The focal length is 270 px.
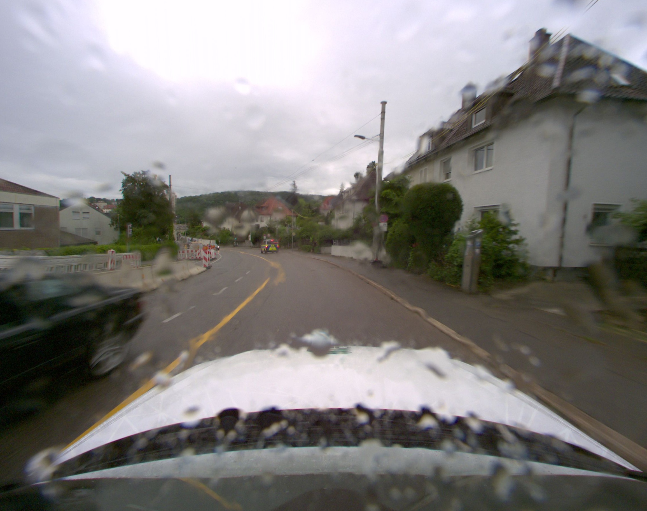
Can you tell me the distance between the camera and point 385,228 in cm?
1497

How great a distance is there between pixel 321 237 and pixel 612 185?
25931mm

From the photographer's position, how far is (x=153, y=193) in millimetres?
47679

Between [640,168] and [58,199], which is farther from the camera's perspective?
[58,199]

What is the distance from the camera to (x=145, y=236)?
27.4 metres

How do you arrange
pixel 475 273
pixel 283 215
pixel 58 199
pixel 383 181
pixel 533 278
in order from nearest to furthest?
pixel 475 273 < pixel 533 278 < pixel 383 181 < pixel 58 199 < pixel 283 215

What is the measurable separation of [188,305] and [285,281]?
438cm

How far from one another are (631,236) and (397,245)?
8.07 metres

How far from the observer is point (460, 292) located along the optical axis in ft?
24.3

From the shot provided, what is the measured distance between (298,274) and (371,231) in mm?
6442

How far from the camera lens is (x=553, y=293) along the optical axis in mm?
6991

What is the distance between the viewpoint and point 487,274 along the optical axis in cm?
918

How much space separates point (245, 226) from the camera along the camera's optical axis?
79702 mm

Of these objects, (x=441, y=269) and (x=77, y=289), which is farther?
(x=441, y=269)

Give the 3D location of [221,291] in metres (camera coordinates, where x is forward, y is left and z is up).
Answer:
(8.99, 3.36, -1.16)

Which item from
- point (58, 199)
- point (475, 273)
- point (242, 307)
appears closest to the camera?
point (242, 307)

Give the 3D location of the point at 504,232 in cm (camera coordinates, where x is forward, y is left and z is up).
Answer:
(887, -594, 76)

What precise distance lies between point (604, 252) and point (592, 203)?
1.70 meters

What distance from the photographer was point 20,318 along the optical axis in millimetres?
2310

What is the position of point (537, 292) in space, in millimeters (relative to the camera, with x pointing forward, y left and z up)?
(7157, -5638, -944)

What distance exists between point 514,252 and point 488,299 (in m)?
3.36

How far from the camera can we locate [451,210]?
9.34m

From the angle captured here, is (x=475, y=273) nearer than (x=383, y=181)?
Yes
